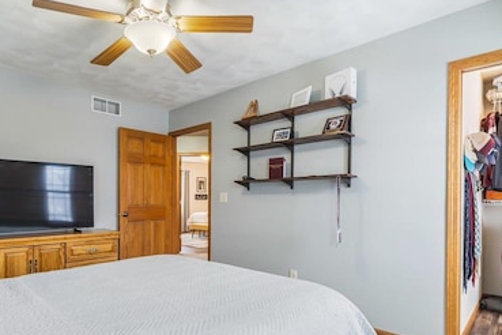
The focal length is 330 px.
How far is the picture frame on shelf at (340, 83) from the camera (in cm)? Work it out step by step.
Opposite edges: (324, 83), (357, 83)
True size ≈ 27.8 cm
Apparent size = 357 - 324 = 33 px
Distance = focal length * true size / apparent size = 330 * 27.8 / 33 = 278.0 cm
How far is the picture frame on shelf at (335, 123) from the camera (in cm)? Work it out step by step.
Opposite edges: (323, 125), (349, 122)
True size ≈ 22.3 cm
Apparent size = sqrt((349 - 323)^2 + (125 - 122)^2) = 26 px
Distance = focal length * true size / apparent size = 330 * 22.3 / 26 = 283.0 cm
